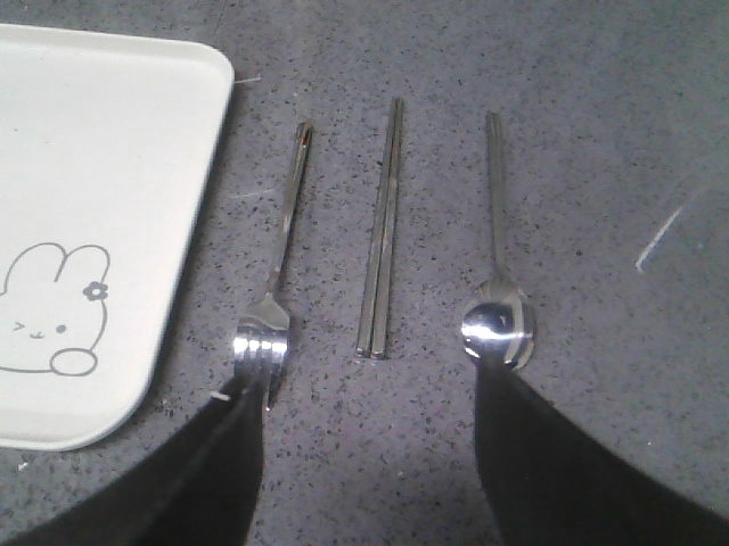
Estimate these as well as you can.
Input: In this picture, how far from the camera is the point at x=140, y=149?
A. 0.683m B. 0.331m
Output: B
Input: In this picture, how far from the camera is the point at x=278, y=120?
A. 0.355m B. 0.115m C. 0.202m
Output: A
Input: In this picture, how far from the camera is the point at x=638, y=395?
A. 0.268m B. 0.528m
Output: A
